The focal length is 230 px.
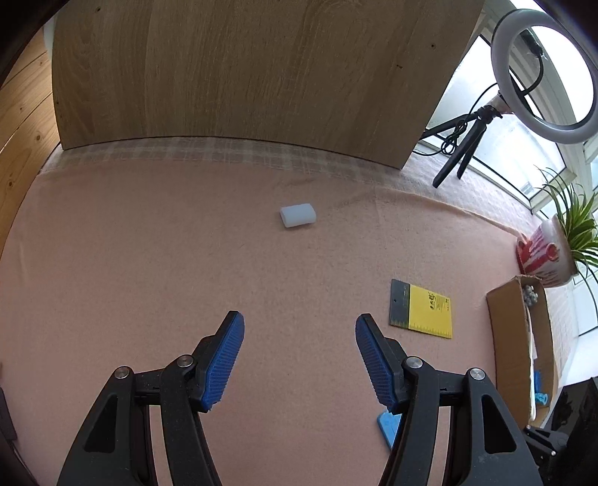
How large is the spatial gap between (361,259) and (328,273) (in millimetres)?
41

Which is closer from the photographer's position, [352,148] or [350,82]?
[350,82]

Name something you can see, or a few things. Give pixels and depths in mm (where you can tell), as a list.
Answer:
- tripod (542, 71)
- potted plant (549, 257)
- open cardboard box (511, 336)
- small white block (298, 215): 210 mm
- wooden board (239, 74): 186 mm

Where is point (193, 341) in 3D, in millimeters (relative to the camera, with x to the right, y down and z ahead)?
(-79, 65, 149)

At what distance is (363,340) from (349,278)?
0.382ft

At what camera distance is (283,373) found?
0.157 metres

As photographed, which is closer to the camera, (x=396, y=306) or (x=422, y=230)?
(x=396, y=306)

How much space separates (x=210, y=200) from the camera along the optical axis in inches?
8.04

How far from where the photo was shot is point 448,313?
22.2 centimetres

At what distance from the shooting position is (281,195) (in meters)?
0.229

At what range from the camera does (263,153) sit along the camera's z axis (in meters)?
0.253

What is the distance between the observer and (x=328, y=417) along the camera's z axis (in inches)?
5.82

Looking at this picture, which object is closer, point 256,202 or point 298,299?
point 298,299

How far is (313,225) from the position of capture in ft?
0.731

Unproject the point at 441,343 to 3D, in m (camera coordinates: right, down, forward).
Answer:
(0.155, 0.097, 0.204)

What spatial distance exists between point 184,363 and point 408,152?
0.361 m

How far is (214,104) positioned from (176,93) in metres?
0.049

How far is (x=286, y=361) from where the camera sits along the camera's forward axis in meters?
0.162
